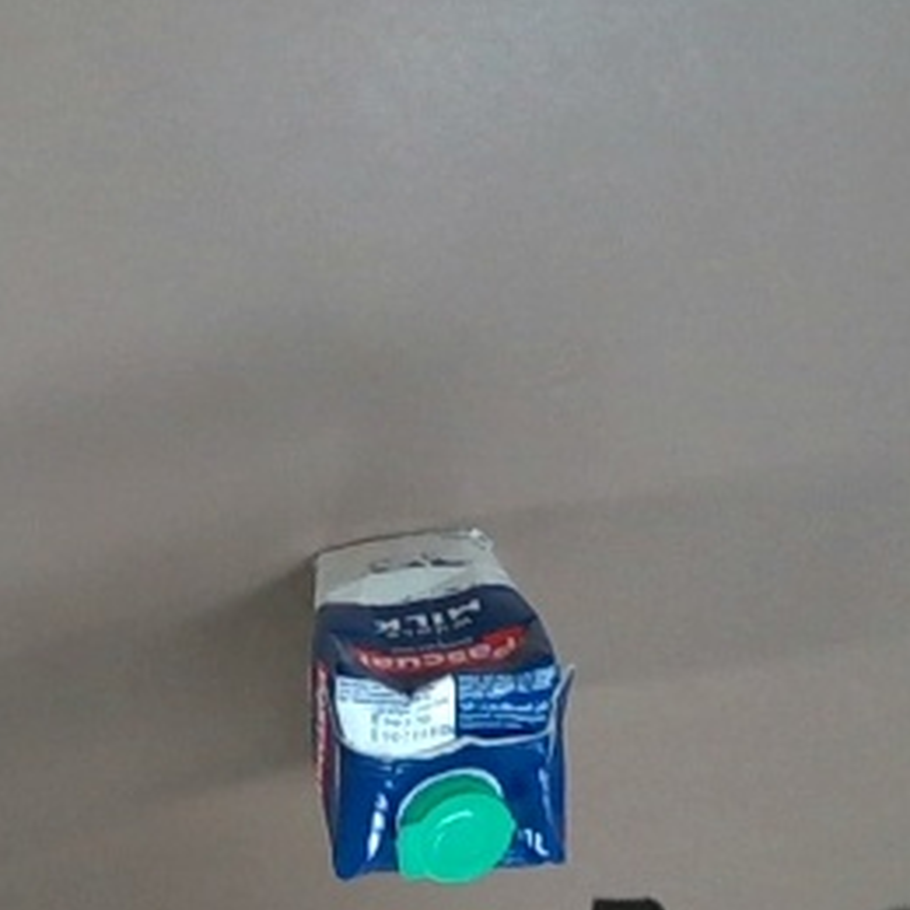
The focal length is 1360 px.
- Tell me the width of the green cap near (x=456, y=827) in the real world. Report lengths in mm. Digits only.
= 33
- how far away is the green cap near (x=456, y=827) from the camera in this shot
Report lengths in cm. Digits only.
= 38.6
